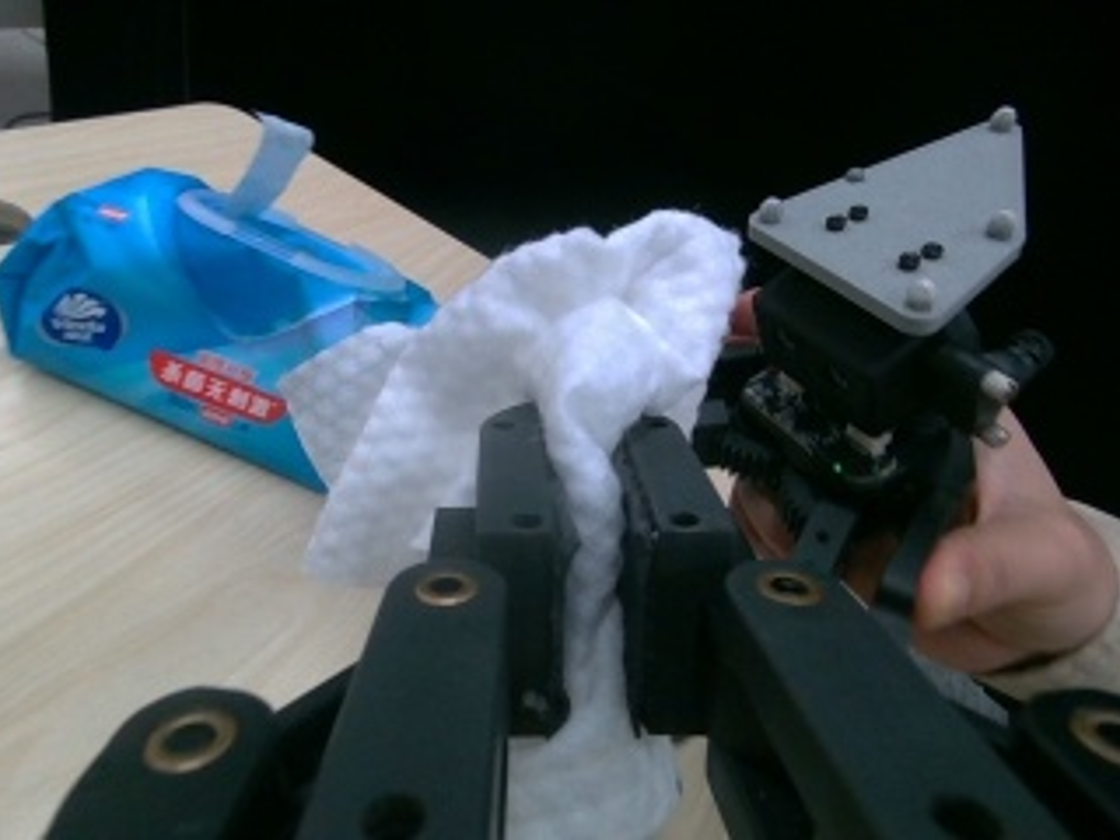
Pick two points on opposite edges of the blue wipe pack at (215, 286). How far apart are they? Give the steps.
Physical size ~ 14.0 cm
Edges: (138, 410), (308, 137)
Size in pixels = sqrt((308 - 138)**2 + (410 - 137)**2) = 322 px
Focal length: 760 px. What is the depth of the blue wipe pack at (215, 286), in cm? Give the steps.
Depth = focal length * physical size / size in pixels = 760 * 14.0 / 322 = 33.0 cm
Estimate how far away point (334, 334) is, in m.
0.305
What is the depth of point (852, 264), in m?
0.169
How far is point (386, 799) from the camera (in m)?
0.048
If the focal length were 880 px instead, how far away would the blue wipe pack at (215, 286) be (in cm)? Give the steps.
Depth = focal length * physical size / size in pixels = 880 * 14.0 / 322 = 38.3 cm
